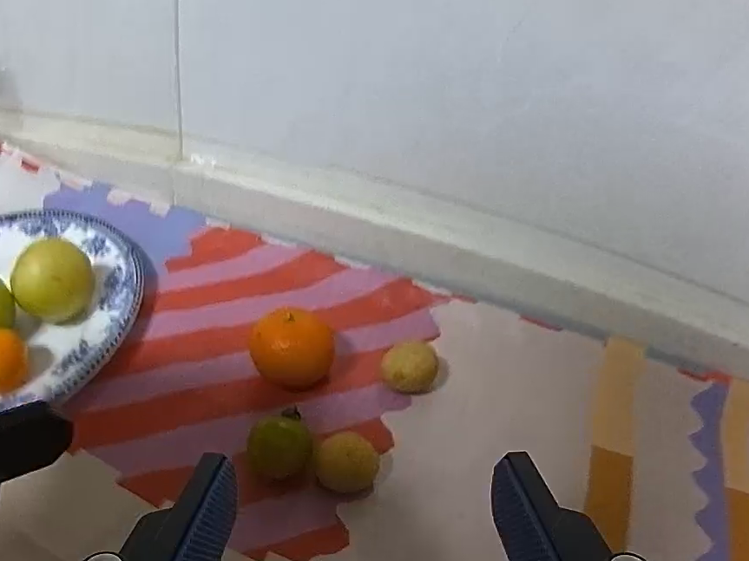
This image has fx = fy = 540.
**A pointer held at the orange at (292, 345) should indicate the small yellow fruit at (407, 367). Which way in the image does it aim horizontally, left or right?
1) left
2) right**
2

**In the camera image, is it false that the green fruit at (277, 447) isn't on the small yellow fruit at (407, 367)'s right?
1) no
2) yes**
1

